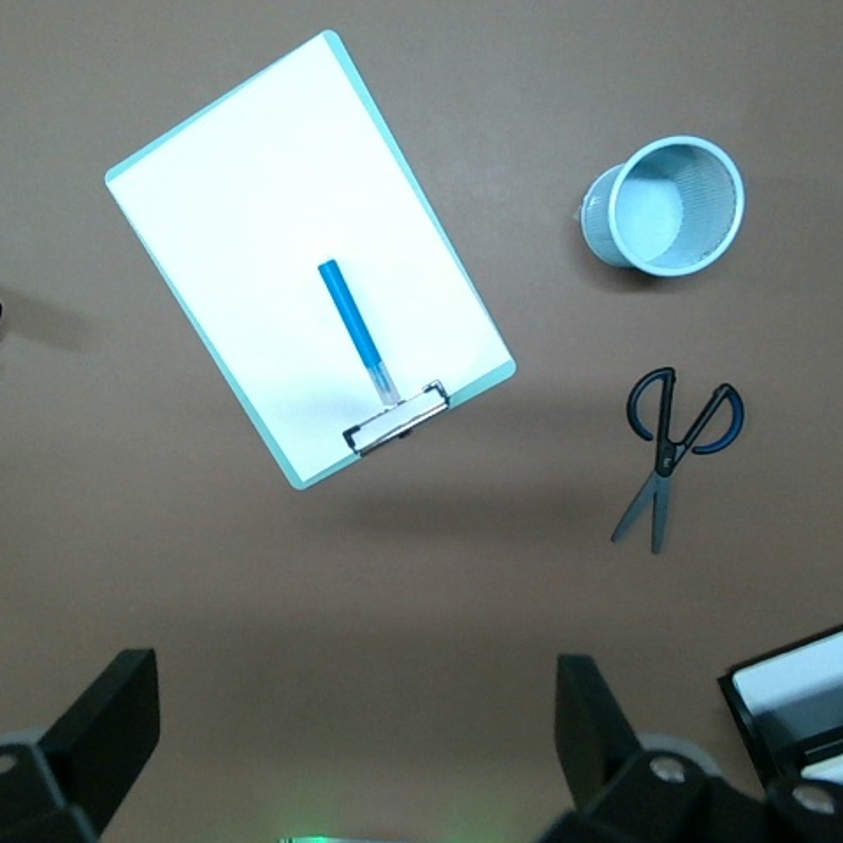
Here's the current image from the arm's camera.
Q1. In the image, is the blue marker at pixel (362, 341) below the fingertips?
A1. No.

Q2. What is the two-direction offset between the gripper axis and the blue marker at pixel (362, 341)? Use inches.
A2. 0.9 inches to the left, 3.2 inches up.

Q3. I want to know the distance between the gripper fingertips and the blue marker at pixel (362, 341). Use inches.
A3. Roughly 16.3 inches.

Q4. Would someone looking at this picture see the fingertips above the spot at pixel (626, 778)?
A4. Yes.

